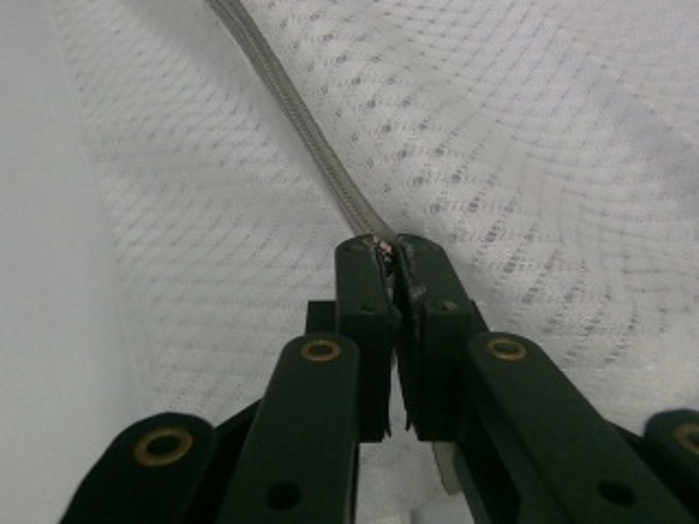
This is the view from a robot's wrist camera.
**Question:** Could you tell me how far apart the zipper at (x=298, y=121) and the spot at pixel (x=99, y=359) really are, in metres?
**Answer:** 0.09m.

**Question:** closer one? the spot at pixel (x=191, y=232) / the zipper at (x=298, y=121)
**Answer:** The zipper at (x=298, y=121).

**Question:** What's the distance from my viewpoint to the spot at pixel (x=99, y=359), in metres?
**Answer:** 0.14m.

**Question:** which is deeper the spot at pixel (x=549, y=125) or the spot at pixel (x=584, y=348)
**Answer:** The spot at pixel (x=549, y=125).

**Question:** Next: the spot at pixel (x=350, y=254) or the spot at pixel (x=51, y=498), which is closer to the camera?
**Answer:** The spot at pixel (x=350, y=254).

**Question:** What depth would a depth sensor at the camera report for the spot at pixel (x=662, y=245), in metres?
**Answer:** 0.12m.

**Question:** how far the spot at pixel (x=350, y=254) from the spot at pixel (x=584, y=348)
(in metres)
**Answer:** 0.06m.

